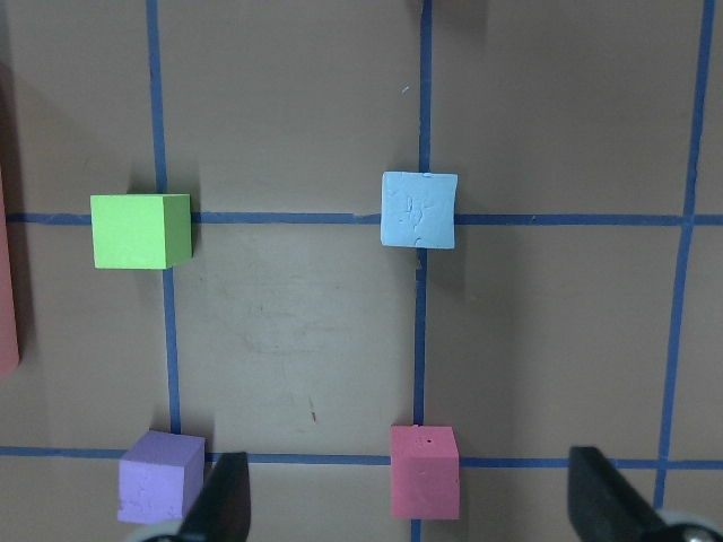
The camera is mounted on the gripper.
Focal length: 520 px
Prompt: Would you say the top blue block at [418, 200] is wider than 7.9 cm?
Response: Nope

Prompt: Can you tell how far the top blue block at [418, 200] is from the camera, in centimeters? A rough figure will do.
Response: 42 cm

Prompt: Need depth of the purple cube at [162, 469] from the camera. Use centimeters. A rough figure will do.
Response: 46 cm

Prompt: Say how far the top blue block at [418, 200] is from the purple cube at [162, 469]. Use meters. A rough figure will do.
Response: 0.32 m

